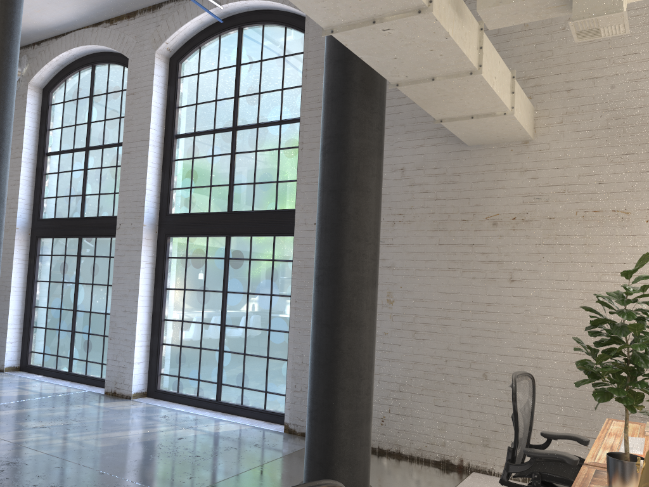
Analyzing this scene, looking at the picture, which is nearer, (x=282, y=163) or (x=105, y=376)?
(x=282, y=163)

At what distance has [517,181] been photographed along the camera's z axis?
5.08 meters

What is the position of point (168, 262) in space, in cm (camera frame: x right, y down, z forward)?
(-215, 14, 774)

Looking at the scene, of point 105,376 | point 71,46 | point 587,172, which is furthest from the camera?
point 71,46

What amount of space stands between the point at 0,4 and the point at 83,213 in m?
7.33

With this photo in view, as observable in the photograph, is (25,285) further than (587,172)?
Yes

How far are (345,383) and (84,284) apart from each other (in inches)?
230

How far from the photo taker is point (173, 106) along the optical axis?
785 cm

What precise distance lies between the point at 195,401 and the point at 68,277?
3.28 metres

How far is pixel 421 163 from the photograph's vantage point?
5576 mm

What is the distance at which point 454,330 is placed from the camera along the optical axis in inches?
207

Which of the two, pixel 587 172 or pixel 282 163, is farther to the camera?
pixel 282 163

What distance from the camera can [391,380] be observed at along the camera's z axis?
18.2 ft

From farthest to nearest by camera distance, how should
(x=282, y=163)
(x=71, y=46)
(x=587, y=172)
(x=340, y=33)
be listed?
(x=71, y=46), (x=282, y=163), (x=587, y=172), (x=340, y=33)

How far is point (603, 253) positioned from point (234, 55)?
5.17 meters

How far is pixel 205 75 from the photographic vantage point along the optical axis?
7.66m

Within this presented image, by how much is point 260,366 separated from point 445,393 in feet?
8.02

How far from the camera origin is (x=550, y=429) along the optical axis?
15.7ft

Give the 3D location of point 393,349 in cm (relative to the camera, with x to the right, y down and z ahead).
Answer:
(69, 96, 557)

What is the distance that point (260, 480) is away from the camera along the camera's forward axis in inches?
181

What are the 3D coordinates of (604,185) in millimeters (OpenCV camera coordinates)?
(2348, -558, 4706)

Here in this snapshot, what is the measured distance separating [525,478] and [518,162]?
9.11 feet

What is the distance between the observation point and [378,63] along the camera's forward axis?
350 cm
